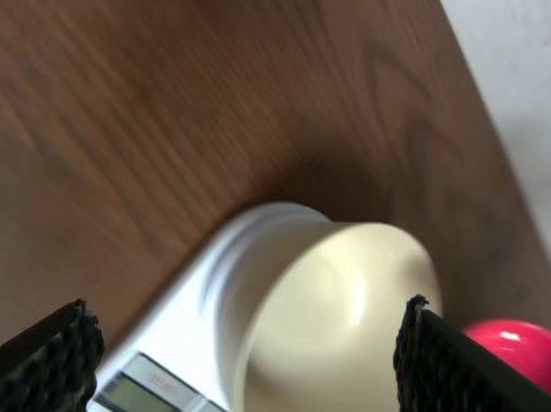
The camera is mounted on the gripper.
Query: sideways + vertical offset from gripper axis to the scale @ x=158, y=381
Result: Move the gripper 6.3 cm to the left and 18.8 cm down.
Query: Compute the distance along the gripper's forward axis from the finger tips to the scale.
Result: Roughly 14.0 cm.
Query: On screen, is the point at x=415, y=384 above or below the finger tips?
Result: In the picture, the point at x=415, y=384 is below the finger tips.
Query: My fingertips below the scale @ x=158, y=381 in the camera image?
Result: No.
